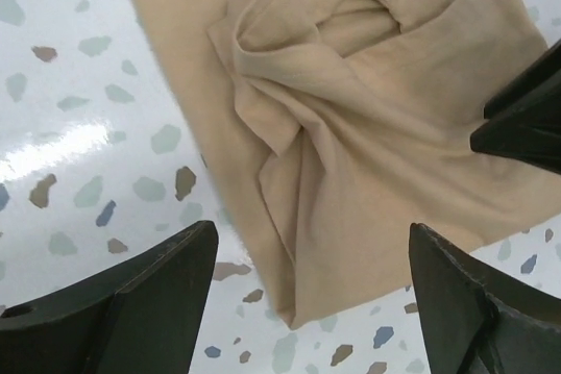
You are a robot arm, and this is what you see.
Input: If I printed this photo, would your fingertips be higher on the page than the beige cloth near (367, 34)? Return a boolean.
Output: false
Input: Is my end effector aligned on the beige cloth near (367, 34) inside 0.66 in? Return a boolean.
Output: false
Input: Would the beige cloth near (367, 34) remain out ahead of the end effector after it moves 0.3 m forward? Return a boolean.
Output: false
